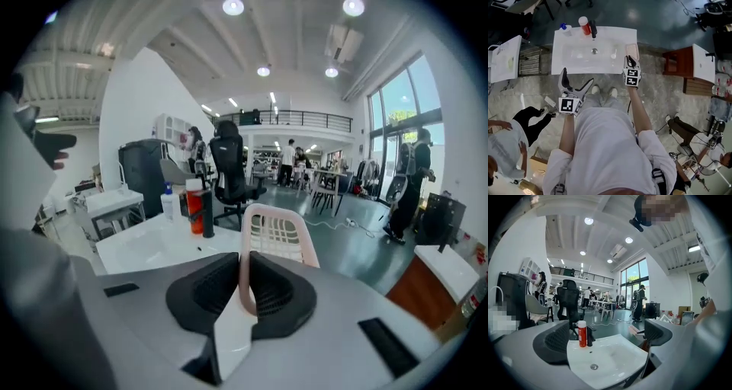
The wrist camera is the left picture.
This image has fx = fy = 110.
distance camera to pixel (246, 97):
5.4m.
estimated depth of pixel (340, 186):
1.6m.
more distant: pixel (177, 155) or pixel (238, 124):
Pixel (238, 124).
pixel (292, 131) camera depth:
5.1m.
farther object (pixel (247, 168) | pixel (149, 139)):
Pixel (247, 168).
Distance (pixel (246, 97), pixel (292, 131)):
3.3m.
